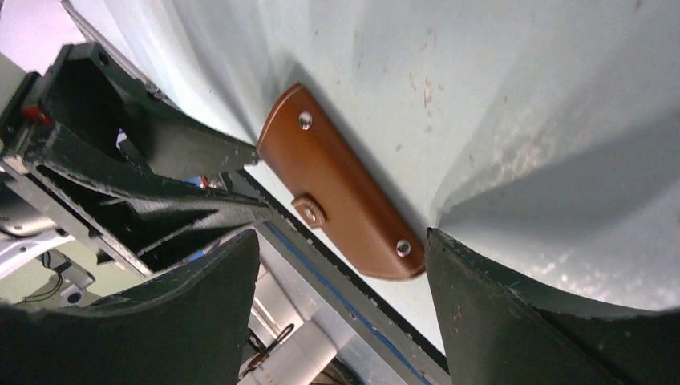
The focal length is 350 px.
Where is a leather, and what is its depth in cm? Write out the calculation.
Position in the image: (341, 202)
Endpoints: (272, 109), (398, 280)
Apparent size = sqrt((398 - 272)^2 + (280 - 109)^2) = 212 px
Actual size: about 10.4 cm
Depth = focal length * actual size / apparent size = 350 * 10.4 / 212 = 17.2 cm
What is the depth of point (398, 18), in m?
0.10
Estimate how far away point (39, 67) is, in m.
0.54
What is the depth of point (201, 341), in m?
0.09
